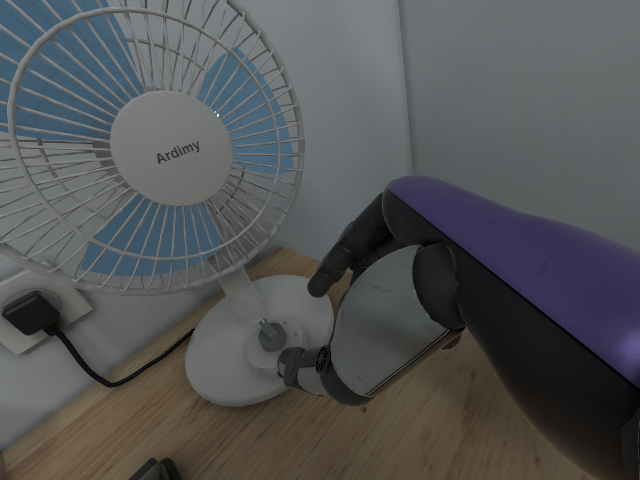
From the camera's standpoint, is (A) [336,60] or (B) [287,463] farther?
(A) [336,60]

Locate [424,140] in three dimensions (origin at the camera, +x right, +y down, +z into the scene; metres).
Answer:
(0.308, -0.293, 0.834)

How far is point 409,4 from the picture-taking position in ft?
2.220

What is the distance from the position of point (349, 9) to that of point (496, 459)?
29.48 inches

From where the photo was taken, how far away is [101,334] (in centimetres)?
39.6

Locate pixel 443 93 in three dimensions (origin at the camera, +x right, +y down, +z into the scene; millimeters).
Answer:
(319, -379, 732)

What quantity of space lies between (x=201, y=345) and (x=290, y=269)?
0.189 metres

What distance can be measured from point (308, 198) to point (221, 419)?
42.9cm

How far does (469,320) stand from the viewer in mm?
104

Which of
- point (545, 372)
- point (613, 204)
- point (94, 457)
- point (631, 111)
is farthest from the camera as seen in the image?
point (613, 204)

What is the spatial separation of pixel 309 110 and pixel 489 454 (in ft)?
1.880

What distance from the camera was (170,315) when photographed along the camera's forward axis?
1.505ft

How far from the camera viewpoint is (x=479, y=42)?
0.628 m

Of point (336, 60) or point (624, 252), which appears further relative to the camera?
point (336, 60)

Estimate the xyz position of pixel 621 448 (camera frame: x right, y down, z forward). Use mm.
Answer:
(72, 50, 68)

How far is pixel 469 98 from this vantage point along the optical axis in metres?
0.699

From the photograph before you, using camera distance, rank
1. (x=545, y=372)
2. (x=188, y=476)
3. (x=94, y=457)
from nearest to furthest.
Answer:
(x=545, y=372) → (x=188, y=476) → (x=94, y=457)

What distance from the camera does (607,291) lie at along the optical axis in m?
0.072

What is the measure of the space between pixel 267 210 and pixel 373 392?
44.1 cm

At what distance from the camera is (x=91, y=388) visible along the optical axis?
39.4 centimetres

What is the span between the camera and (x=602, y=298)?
71 millimetres

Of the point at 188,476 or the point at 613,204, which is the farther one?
the point at 613,204
